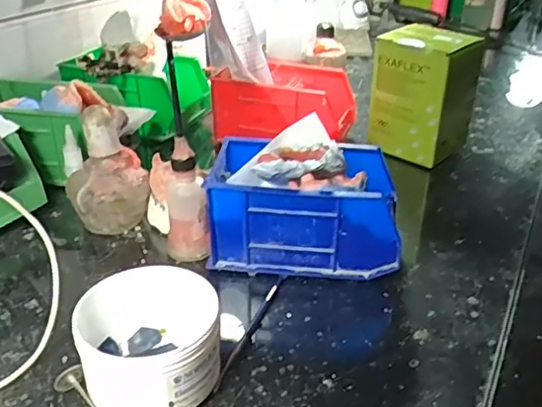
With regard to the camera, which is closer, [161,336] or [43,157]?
[161,336]

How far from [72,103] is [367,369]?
0.42m

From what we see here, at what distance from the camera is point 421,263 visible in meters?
0.54

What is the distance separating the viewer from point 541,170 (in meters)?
0.71

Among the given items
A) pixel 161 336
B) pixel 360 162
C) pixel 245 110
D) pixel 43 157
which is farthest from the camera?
pixel 245 110

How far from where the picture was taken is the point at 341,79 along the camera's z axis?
0.77 metres

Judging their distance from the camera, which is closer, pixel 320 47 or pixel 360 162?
pixel 360 162

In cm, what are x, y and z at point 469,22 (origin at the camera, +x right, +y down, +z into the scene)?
(51.2, -46.8, 145.9)

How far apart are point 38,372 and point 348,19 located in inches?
41.62

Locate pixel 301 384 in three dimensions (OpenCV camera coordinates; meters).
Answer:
(0.022, 0.129, 0.408)

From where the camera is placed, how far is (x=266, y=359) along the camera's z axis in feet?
1.41

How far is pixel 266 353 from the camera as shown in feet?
1.43

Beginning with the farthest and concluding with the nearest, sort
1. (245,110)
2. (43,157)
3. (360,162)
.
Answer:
(245,110) → (43,157) → (360,162)

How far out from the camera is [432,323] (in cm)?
46.5

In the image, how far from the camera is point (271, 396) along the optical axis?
0.40 metres

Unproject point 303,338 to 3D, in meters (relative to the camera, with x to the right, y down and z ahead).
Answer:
(0.025, 0.105, 0.447)

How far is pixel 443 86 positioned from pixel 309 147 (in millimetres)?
221

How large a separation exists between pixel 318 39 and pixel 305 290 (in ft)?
2.07

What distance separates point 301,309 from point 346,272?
0.186 ft

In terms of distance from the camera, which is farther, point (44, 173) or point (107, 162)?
point (44, 173)

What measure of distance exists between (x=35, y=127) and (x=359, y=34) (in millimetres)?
797

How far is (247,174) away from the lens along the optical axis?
51.6 centimetres

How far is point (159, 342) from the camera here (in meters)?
0.44
